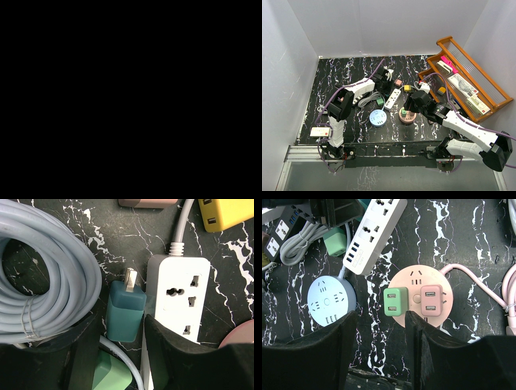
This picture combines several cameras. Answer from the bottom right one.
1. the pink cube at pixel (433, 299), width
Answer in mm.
Close to 27 mm.
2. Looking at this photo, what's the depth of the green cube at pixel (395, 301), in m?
Somewhere near 0.217 m.
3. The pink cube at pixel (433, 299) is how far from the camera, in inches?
Maybe 7.8 in.
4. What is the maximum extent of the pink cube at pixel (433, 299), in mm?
Around 39 mm, longest side.
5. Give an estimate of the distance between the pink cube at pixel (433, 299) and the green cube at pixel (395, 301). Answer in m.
approx 0.051 m
